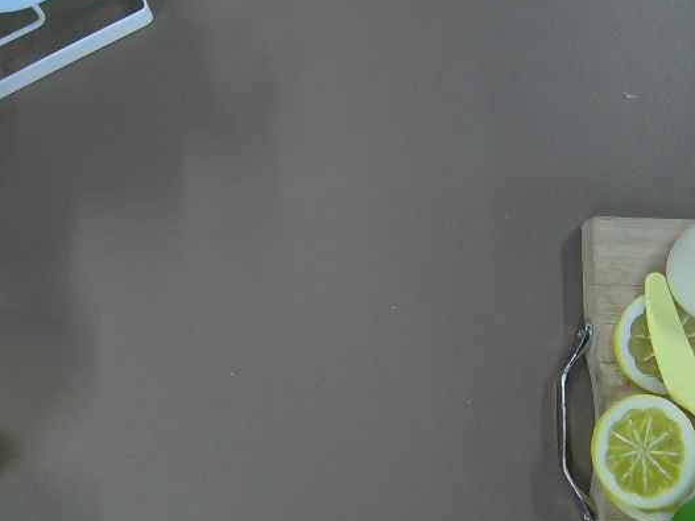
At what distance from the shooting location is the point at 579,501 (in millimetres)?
337

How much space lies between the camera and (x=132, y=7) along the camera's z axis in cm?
37.5

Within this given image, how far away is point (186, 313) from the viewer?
1.145 ft

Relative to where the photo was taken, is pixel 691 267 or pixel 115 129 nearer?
pixel 691 267

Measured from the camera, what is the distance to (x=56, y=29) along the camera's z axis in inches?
14.55

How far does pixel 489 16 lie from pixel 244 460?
0.308 meters

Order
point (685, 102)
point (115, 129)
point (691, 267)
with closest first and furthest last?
point (691, 267) < point (115, 129) < point (685, 102)

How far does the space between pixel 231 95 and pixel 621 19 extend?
25.1cm

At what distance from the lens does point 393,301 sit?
35.7 centimetres

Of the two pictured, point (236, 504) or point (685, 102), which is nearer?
point (236, 504)

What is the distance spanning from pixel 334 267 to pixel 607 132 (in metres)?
0.189

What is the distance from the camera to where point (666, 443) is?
0.322 metres

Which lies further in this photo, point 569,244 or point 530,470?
point 569,244

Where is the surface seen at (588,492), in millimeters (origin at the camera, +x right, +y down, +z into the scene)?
(136, 131, 342)

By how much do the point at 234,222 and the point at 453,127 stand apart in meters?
0.144

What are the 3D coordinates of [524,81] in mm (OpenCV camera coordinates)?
(109, -111, 387)

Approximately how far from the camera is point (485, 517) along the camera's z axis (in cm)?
33.9

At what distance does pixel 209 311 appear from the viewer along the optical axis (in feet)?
1.148

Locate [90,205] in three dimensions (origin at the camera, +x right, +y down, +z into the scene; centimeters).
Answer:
(-15.0, -3.2, 35.7)

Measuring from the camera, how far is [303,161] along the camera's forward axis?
1.211 ft

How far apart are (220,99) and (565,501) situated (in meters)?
0.308

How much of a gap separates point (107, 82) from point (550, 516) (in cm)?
36.2

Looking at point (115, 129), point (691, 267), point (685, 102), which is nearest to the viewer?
point (691, 267)
